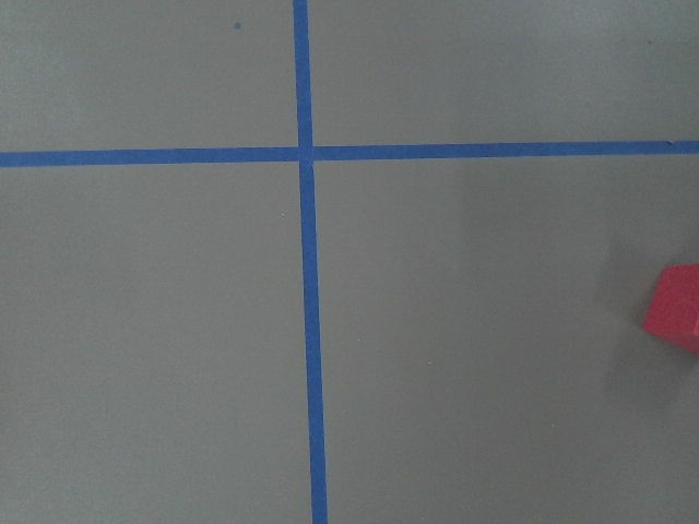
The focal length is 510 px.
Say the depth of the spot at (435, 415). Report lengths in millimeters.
351 mm
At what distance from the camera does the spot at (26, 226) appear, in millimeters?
338 mm
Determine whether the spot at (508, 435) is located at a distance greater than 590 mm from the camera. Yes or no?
No
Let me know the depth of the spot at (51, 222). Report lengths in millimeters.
339 mm
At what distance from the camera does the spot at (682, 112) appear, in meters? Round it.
0.38 m
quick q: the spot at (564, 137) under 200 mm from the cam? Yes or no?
No
